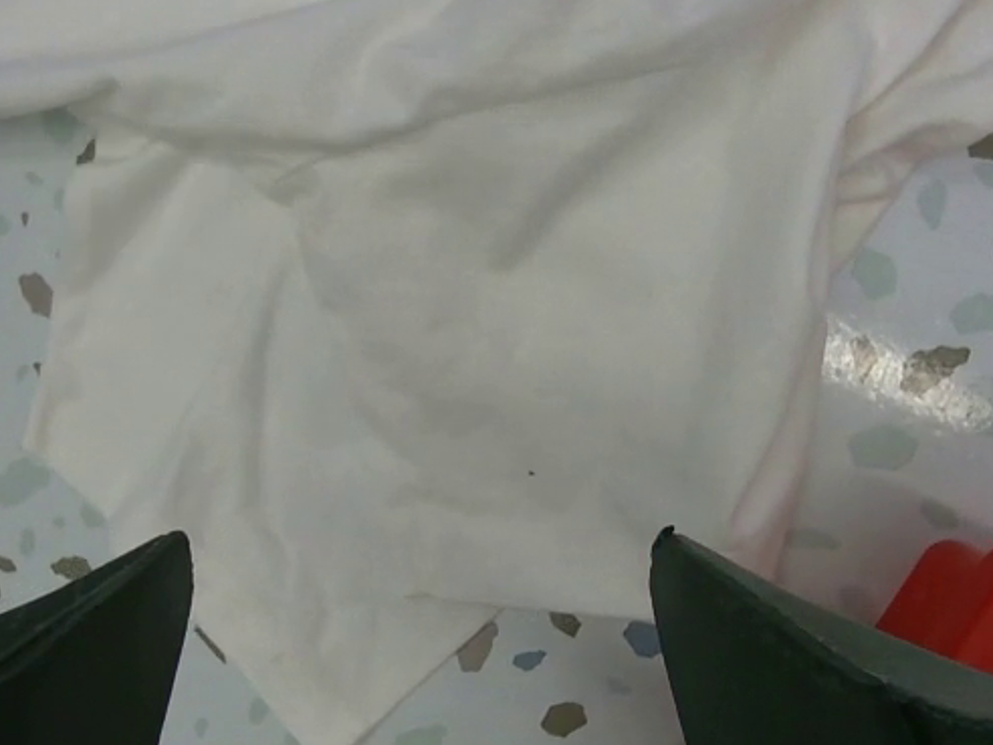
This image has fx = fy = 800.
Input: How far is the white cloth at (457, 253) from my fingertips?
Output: 6 in
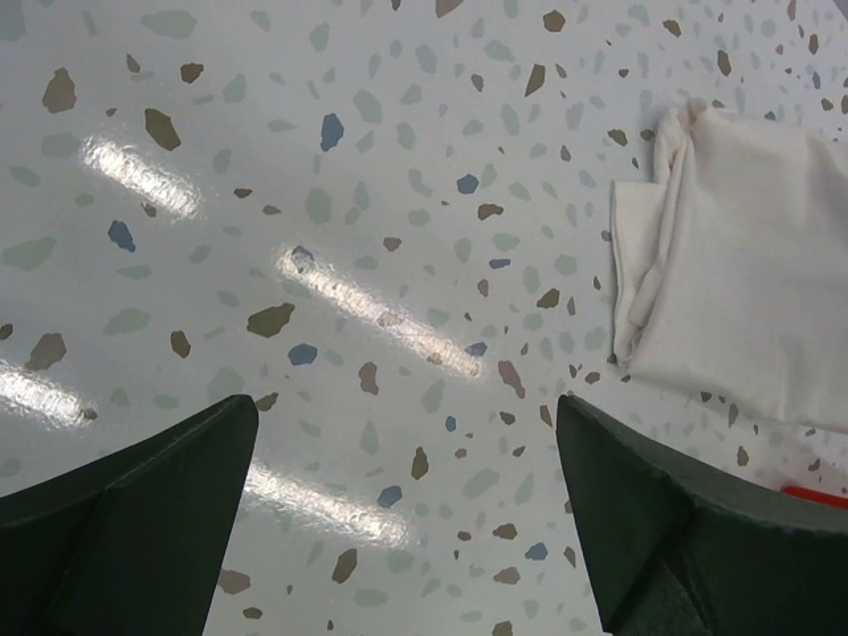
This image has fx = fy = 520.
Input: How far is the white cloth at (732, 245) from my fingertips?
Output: 15 in
